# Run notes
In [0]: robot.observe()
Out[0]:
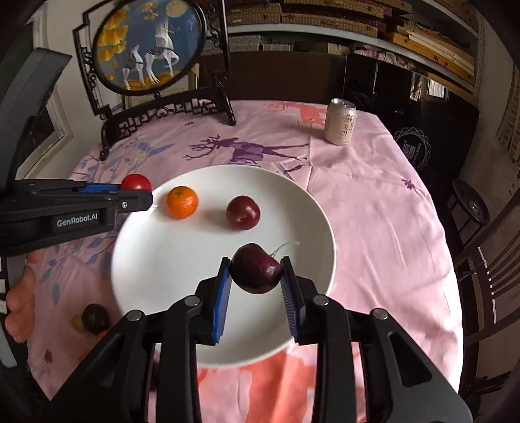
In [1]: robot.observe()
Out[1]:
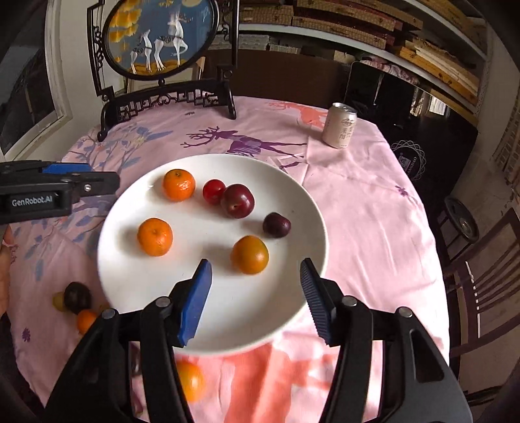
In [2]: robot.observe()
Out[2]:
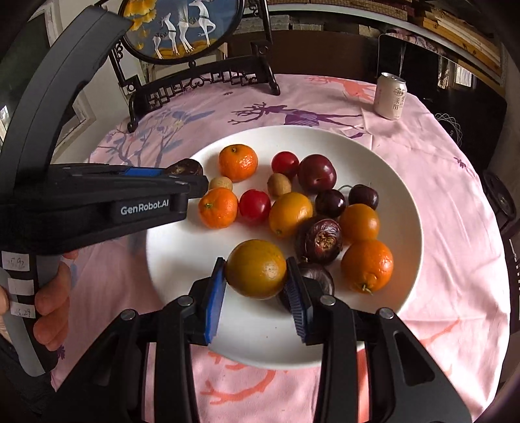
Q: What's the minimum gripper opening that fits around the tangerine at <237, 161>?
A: 4.3 cm
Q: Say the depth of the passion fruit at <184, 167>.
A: 17.2 cm
